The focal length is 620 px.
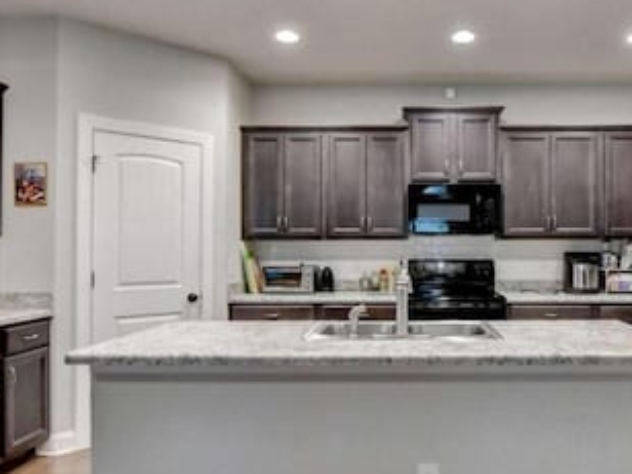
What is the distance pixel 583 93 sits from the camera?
526cm

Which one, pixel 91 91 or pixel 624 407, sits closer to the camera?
pixel 624 407

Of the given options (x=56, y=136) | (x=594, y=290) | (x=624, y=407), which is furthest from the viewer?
(x=594, y=290)

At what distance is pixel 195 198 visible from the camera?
459 cm

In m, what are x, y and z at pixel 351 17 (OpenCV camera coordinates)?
(0.24, -1.35, 3.89)

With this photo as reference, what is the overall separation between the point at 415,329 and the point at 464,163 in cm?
255

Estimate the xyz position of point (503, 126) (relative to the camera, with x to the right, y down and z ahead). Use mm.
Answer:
(1559, -908, 5025)

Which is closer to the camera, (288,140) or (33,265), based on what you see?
(33,265)

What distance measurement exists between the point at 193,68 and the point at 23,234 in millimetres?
1627

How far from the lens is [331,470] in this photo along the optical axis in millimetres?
2272

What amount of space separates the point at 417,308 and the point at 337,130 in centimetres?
160

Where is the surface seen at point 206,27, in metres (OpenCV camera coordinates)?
(-0.69, -1.35, 4.17)

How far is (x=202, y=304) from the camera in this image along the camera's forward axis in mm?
4574

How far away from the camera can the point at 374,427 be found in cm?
227

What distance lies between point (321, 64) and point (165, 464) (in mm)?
3428

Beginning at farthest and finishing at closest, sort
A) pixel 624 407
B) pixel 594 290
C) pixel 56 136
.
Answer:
1. pixel 594 290
2. pixel 56 136
3. pixel 624 407

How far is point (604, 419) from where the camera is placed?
2169 millimetres

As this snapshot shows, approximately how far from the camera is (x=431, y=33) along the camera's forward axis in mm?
4114

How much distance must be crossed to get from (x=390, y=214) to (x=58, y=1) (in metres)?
2.71

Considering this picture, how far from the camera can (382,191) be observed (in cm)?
510

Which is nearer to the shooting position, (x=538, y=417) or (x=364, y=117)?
(x=538, y=417)

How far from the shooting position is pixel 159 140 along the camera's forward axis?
4.44 metres

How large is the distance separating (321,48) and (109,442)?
311cm
